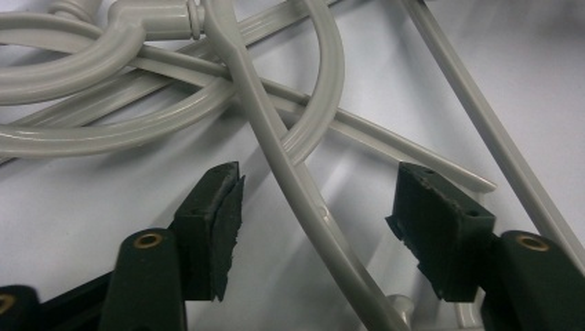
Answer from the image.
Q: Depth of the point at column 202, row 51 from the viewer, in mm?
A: 132
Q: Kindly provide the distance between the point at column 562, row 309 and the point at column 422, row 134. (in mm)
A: 101
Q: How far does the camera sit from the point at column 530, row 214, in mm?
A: 131
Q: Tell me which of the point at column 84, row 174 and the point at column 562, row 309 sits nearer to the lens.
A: point at column 562, row 309
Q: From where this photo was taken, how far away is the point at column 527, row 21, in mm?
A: 186
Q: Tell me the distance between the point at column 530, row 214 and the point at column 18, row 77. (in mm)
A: 191
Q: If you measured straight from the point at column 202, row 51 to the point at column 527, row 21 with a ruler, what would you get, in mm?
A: 199
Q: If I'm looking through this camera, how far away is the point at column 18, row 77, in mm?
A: 80
